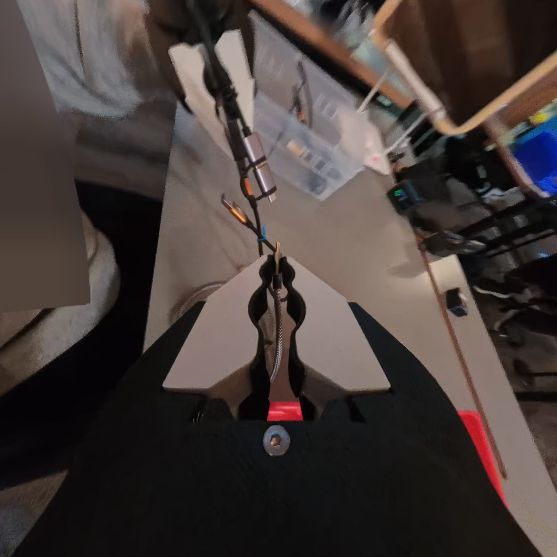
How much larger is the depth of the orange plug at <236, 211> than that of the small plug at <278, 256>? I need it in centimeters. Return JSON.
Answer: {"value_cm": 7.1}
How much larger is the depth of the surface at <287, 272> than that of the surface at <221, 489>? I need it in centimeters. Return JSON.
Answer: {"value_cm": 7.8}
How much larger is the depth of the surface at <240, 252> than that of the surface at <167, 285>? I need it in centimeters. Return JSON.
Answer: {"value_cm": 6.5}
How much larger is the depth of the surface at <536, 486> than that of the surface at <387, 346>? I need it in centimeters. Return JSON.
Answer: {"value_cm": 36.9}
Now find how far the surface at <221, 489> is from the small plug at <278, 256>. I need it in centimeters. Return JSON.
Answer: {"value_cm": 11.0}
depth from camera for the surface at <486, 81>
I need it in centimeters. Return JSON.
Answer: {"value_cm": 47.5}
